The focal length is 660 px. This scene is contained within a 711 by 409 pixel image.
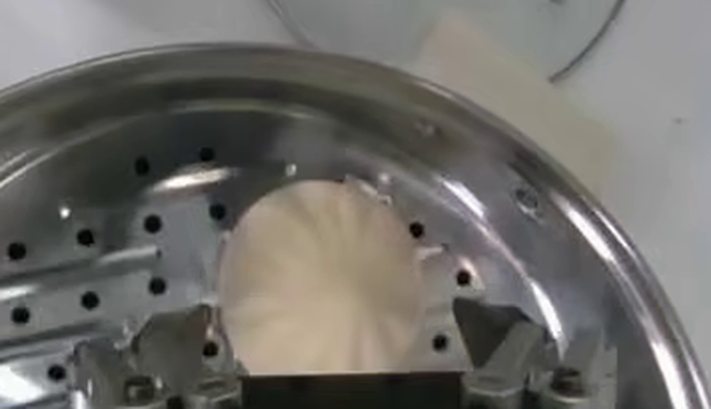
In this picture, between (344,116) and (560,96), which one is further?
(560,96)

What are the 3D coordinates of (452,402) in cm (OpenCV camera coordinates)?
(2.2, 4.6, 16.0)

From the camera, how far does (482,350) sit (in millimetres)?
194

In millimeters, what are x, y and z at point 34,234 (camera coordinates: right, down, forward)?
(-115, 11, 233)

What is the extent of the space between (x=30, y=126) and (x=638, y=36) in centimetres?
39.2

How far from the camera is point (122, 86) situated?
226 mm

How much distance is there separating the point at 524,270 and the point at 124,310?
16.0 cm

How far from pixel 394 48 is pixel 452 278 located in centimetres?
18.1

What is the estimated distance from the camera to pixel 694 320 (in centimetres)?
44.7

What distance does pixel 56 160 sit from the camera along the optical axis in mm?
230

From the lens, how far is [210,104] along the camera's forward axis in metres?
0.243

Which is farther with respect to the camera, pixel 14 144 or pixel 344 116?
pixel 344 116

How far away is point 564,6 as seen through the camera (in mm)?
441

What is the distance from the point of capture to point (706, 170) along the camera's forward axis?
0.456 meters

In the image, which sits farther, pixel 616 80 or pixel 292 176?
pixel 616 80

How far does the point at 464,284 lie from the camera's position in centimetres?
28.1

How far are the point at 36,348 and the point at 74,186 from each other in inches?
2.40

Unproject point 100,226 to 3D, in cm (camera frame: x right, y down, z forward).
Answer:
(-9.4, 0.8, 23.9)

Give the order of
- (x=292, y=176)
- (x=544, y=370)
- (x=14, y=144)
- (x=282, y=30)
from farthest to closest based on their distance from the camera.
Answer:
1. (x=282, y=30)
2. (x=292, y=176)
3. (x=14, y=144)
4. (x=544, y=370)

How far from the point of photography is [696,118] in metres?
0.457

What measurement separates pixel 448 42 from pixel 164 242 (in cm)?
24.0

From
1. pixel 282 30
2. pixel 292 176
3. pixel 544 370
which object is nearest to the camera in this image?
pixel 544 370

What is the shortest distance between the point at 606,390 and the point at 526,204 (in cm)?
11.3
